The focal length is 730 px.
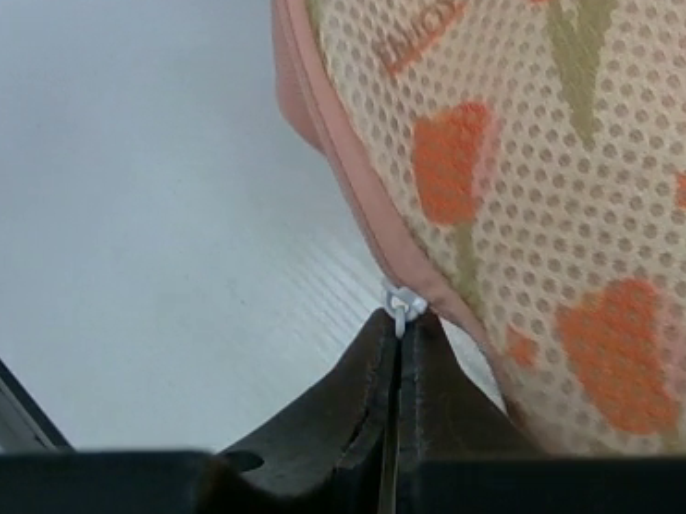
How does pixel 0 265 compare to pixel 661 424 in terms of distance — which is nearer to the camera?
pixel 661 424

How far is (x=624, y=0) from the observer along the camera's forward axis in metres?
0.119

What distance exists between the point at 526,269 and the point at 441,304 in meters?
0.017

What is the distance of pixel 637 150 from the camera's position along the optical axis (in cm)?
11.4

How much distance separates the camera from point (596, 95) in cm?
11.7

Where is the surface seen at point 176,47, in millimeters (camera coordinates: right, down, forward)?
(-52, -66, 234)

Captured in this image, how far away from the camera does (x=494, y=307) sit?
4.85 inches

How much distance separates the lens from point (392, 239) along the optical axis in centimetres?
13.4

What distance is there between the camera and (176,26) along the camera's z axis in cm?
23.4

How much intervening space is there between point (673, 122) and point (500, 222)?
33 millimetres

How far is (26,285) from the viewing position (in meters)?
0.255

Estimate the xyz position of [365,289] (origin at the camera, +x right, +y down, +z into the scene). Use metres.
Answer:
(0.006, 0.009, 0.198)

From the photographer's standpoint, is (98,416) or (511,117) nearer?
(511,117)

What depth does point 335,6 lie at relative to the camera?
143mm

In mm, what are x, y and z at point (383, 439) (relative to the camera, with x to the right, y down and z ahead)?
(5, 21, 85)

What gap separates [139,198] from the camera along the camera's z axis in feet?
0.774

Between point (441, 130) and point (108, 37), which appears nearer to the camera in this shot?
point (441, 130)

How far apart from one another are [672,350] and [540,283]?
0.076 ft

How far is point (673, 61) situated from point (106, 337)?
0.611 ft

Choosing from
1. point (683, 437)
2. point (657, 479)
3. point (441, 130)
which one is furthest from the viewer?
point (441, 130)

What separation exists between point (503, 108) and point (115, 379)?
0.160 m

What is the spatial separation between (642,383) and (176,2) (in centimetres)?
18.8

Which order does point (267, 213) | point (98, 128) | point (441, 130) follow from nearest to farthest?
point (441, 130)
point (267, 213)
point (98, 128)
